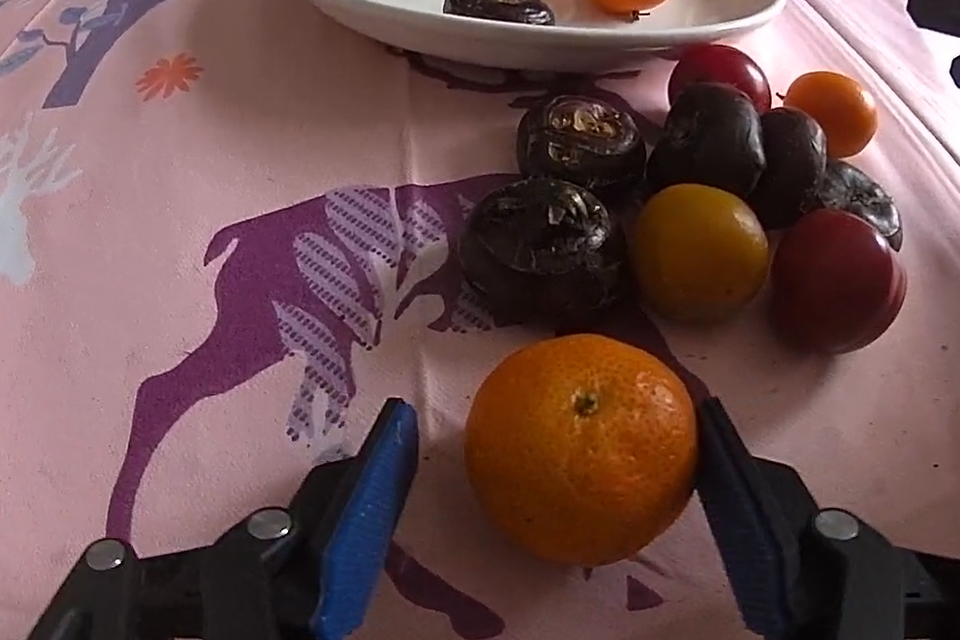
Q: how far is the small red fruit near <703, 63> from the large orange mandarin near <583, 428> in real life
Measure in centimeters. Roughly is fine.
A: about 15 cm
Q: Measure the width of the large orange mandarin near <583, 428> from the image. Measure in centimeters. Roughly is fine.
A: about 4 cm
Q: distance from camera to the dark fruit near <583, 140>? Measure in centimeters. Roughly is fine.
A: about 17 cm
